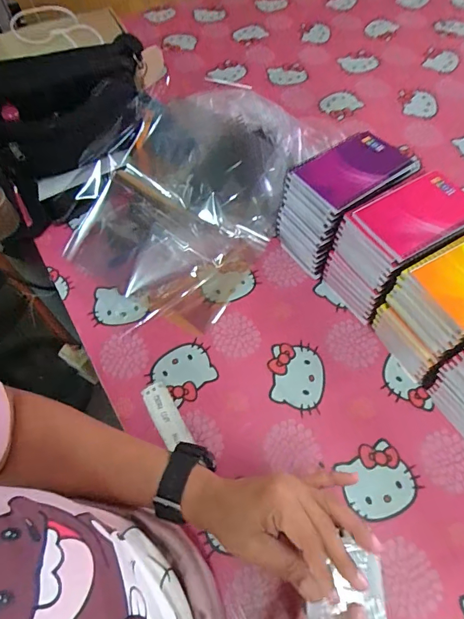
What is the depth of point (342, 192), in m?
0.512
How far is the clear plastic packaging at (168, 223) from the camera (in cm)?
62.9
